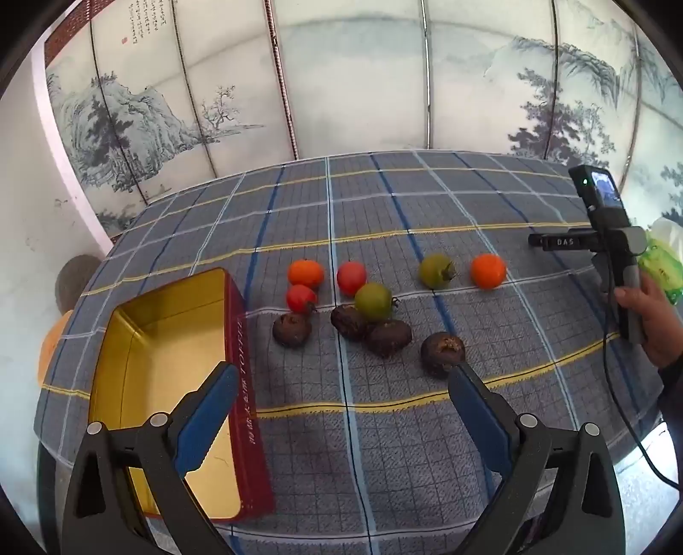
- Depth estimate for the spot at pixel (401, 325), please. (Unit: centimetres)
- 21.5 centimetres
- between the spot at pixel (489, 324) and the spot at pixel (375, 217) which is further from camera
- the spot at pixel (375, 217)
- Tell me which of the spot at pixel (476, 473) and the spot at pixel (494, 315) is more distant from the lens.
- the spot at pixel (494, 315)
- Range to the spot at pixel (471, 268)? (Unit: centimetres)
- 25.6 centimetres
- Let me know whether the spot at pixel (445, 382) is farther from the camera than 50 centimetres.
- no
